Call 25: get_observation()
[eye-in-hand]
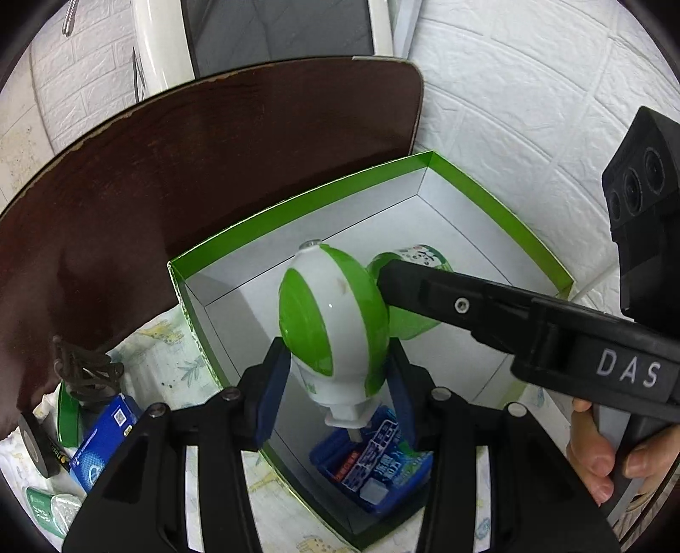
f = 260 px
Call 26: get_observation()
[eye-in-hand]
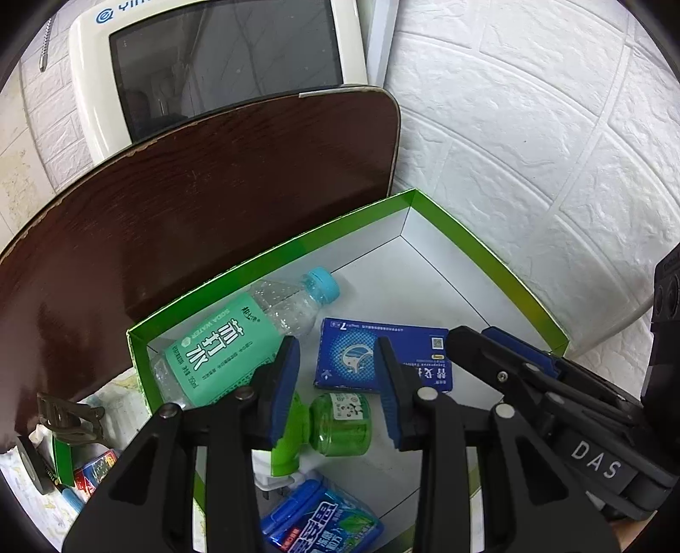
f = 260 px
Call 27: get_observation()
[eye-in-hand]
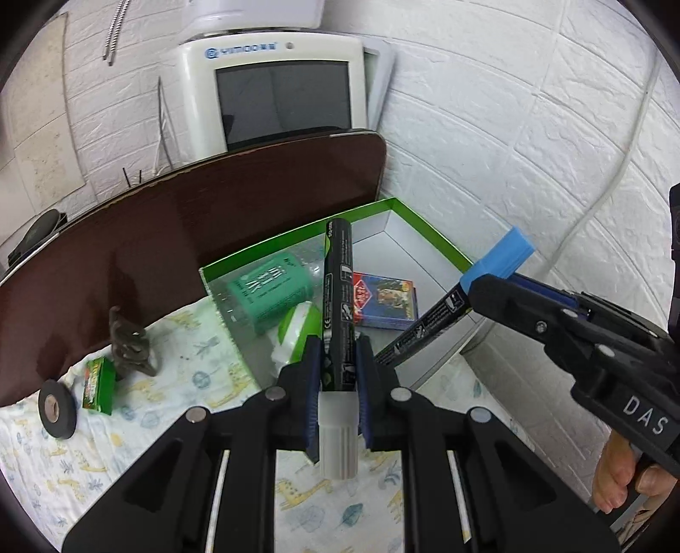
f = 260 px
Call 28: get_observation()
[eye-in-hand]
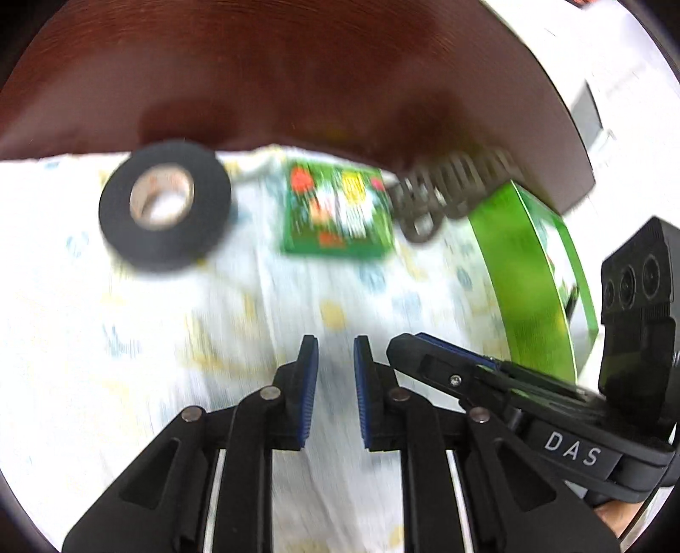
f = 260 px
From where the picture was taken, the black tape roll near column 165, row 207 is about 120 mm away.
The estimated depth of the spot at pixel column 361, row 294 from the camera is 162 mm.
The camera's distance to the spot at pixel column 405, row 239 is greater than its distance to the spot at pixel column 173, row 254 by 101 mm.
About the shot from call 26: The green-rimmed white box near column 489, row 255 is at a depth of 194 mm.
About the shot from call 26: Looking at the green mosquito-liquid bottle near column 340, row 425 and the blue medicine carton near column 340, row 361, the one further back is the blue medicine carton.
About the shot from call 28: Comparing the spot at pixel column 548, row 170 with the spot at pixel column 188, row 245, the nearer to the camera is the spot at pixel column 188, row 245.
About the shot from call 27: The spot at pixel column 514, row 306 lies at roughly 78 mm from the camera.
